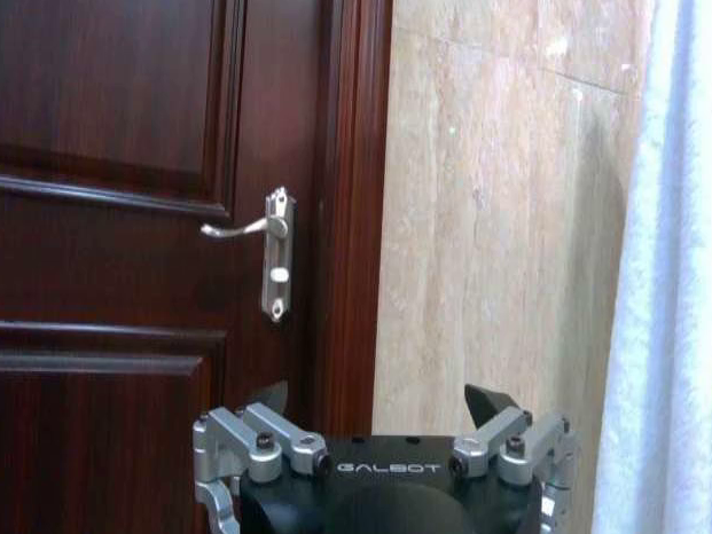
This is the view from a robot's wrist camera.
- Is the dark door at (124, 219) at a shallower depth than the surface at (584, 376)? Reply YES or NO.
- YES
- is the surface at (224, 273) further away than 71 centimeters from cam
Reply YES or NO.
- NO
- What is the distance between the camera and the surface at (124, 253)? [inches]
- It's about 19.6 inches away.
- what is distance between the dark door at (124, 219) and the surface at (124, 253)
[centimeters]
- It comes to 3.5 centimeters.
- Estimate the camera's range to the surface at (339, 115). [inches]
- The camera is 18.7 inches from the surface at (339, 115).
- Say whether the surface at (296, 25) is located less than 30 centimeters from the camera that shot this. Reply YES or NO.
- NO
